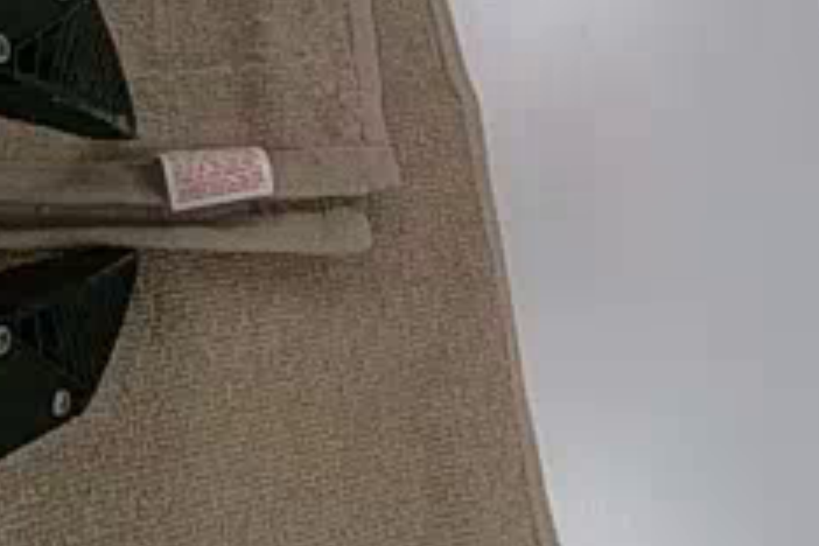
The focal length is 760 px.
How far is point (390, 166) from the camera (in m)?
0.246
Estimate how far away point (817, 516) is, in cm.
28.9
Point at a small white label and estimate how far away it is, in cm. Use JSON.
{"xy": [218, 176], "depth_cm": 21.5}
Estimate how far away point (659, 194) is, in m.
0.297
